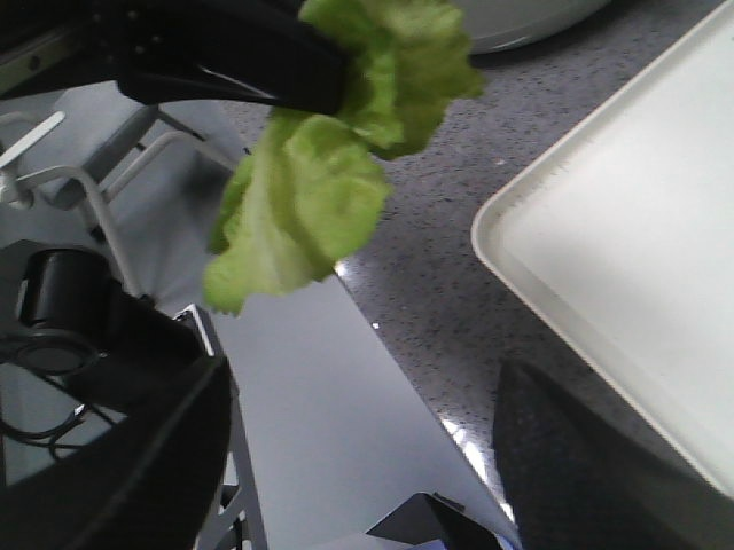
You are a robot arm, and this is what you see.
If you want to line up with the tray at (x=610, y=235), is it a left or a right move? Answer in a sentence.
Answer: With respect to the fingers, the tray at (x=610, y=235) is located on the right.
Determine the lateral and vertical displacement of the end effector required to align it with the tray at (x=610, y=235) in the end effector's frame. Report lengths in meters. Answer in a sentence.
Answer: The in-plane displacement from the gripper axis to the tray at (x=610, y=235) amounts to 0.144 m right and 0.036 m down.
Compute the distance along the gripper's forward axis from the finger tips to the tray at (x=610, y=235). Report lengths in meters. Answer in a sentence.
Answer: The tray at (x=610, y=235) lies ahead of the gripper tips, along the gripper axis, by 0.211 m.
